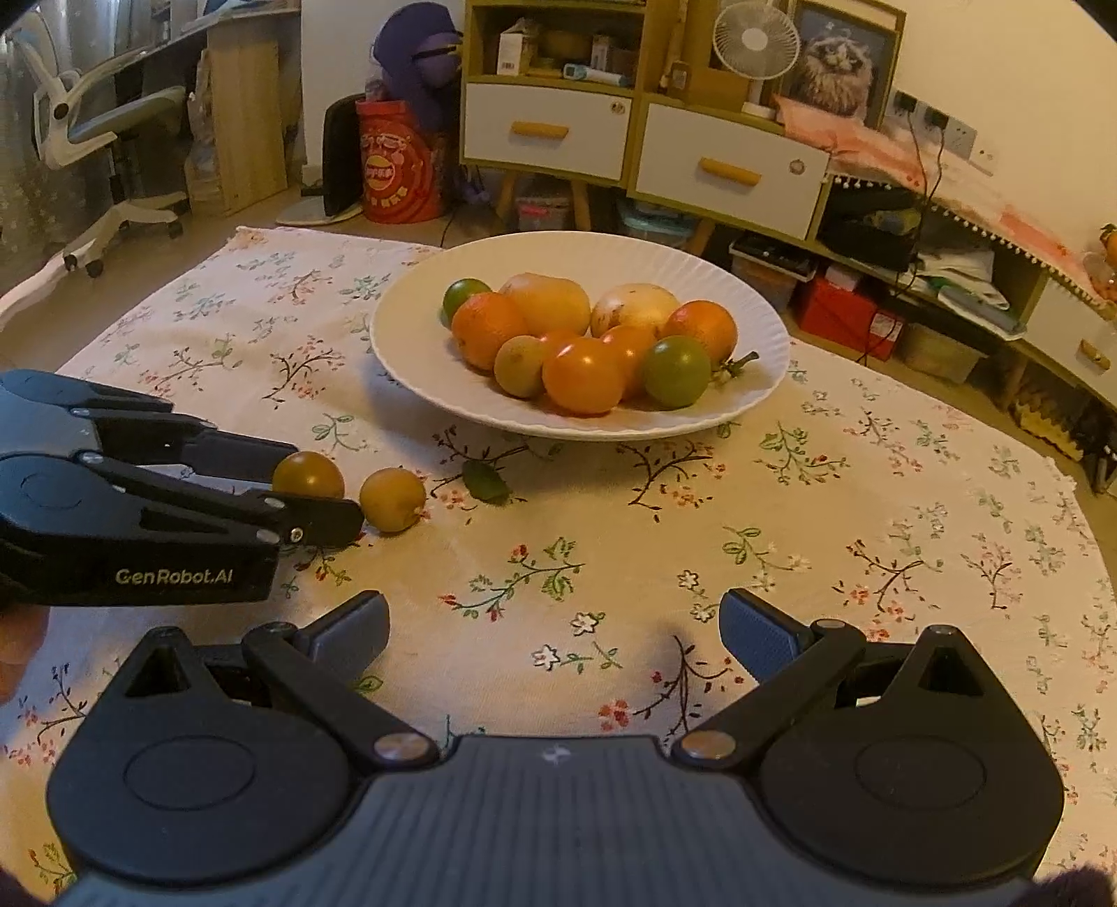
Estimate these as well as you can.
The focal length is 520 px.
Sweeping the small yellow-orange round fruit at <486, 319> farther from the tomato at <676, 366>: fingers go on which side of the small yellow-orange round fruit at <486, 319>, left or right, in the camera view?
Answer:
Right
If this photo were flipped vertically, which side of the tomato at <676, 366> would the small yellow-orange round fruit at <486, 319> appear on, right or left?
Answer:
Left
